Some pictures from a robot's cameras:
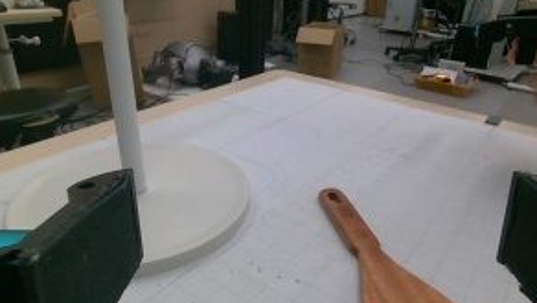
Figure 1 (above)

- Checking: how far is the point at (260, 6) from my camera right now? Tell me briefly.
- Looks like 1.58 metres.
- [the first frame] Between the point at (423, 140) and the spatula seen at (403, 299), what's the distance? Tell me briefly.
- Around 0.32 metres, point to point.
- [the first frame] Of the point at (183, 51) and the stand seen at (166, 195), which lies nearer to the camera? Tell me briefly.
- It's the stand seen at (166, 195).
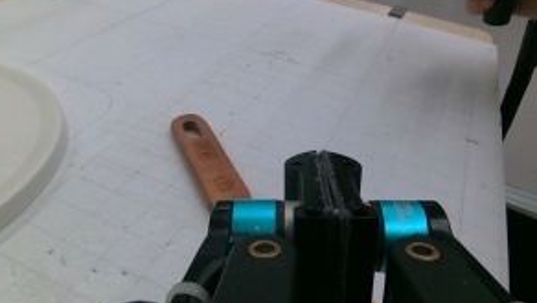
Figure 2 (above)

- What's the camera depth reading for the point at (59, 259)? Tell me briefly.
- 0.19 metres.
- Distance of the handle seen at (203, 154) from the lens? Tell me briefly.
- Approximately 0.25 metres.
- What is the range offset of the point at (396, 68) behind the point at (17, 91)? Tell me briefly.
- The gap is 0.11 metres.
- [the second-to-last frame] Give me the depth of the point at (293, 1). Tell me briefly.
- The point at (293, 1) sits about 3.71 metres away.
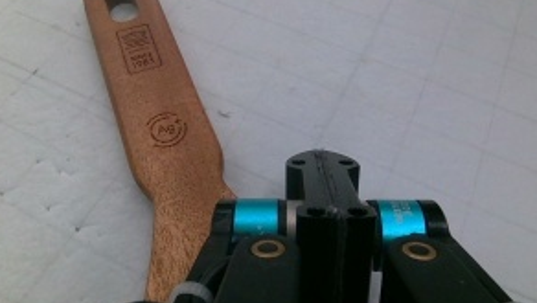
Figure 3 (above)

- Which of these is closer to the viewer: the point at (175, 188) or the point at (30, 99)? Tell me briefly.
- The closer one is the point at (175, 188).
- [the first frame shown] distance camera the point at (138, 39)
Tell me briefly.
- Looks like 2.88 metres.
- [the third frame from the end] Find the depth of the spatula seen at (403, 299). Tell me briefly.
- I'd say 0.26 metres.
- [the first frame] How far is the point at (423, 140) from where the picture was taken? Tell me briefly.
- The depth is 0.53 metres.
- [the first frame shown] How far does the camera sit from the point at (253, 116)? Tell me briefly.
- Approximately 0.59 metres.
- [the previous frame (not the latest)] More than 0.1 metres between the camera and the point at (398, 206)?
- no
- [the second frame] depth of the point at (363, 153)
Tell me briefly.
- I'd say 0.28 metres.
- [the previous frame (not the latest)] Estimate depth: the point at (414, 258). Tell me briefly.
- Maybe 0.06 metres.
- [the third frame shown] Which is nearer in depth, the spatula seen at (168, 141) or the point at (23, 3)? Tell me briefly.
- The spatula seen at (168, 141).
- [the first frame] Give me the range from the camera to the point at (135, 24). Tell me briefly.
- I'd say 2.83 metres.
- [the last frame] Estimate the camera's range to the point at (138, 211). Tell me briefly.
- I'd say 0.11 metres.
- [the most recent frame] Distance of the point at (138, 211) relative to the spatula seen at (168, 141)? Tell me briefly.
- Approximately 0.02 metres.
